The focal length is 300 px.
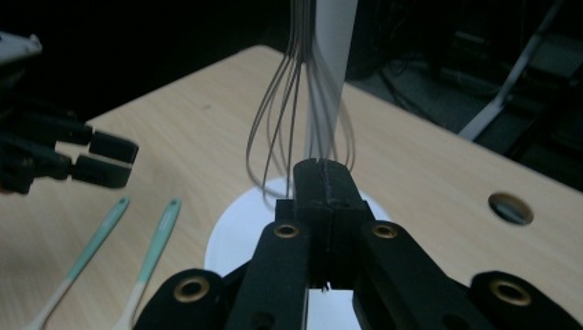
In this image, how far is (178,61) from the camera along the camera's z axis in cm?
136.0

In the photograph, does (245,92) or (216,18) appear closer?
(245,92)

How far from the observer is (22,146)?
21.5 centimetres

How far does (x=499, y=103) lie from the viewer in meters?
1.436

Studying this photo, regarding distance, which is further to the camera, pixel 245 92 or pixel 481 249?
pixel 245 92

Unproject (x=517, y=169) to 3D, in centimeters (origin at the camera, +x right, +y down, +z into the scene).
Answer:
(31.0, 0.7, 40.5)

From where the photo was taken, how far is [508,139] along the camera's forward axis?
53.11 inches

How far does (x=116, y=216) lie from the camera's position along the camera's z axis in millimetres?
350

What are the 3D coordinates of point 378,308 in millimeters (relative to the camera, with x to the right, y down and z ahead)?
(20, 32, 67)

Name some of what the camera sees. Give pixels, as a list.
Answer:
- pole (334,62)

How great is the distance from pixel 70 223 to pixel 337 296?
31.8 centimetres

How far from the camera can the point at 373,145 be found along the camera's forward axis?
0.440 m

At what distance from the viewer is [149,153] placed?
43.1 cm

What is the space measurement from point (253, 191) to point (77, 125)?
19.1cm

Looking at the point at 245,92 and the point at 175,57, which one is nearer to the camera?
the point at 245,92

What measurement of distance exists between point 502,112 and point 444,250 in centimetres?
150.0

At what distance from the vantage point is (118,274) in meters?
0.309

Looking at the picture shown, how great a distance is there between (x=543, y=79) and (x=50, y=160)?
2.063 m
